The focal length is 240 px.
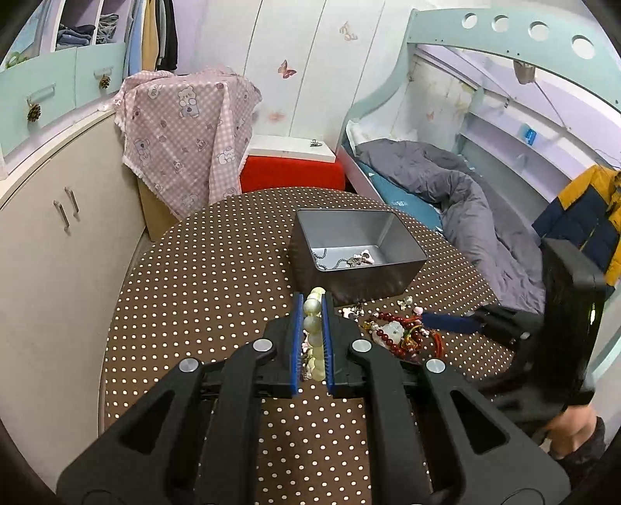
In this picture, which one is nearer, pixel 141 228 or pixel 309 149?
pixel 141 228

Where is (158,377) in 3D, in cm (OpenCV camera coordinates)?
(-13.4, 12.0, 15.2)

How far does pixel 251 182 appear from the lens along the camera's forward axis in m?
1.40

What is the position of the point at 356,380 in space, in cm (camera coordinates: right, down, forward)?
(1.4, 4.3, 6.5)

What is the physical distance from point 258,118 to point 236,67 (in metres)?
0.41

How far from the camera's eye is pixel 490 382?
99mm

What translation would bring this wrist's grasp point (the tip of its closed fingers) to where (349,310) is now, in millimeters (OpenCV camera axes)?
(42, 43, 125)

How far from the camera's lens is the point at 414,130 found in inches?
66.46

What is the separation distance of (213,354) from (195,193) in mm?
901

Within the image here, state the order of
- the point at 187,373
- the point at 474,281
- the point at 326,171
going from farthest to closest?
the point at 326,171 → the point at 474,281 → the point at 187,373

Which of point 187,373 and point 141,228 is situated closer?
point 187,373

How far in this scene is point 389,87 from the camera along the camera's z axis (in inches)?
55.66

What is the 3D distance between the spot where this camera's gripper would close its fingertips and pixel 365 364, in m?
0.06

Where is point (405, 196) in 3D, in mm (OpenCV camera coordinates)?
(484, -229, 1169)

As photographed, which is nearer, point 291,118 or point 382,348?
point 382,348

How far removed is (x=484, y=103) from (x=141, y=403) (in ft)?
8.00

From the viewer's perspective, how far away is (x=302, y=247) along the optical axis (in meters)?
0.24

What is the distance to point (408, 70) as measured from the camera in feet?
4.39

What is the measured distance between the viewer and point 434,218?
108.1 cm

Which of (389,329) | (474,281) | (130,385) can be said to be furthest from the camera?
(474,281)

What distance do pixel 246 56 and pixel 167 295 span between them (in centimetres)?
154.2

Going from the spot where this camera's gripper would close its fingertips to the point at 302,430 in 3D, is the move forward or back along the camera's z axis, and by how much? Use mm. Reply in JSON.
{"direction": "forward", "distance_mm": 21}

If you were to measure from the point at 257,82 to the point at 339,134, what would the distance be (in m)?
0.71

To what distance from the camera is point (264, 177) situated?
1393mm

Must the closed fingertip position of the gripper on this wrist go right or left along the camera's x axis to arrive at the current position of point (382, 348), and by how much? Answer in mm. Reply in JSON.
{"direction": "right", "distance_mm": 24}

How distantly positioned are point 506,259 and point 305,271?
40.28 inches

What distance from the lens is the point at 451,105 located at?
1551 millimetres
